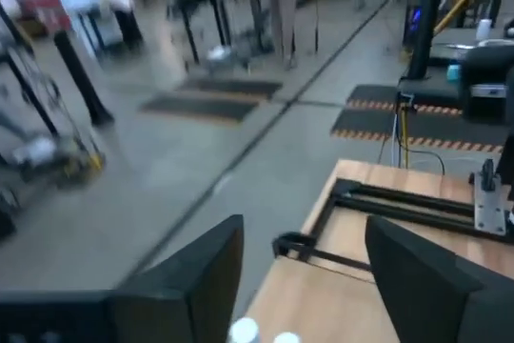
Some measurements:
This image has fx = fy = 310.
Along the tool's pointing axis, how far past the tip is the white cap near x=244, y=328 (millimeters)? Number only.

135

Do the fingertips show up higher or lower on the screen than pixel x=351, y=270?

higher

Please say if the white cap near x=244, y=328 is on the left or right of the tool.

left

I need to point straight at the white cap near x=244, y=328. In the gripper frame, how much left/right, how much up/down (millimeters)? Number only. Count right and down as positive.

[-44, 190]

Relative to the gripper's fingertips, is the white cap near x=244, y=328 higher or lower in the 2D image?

lower

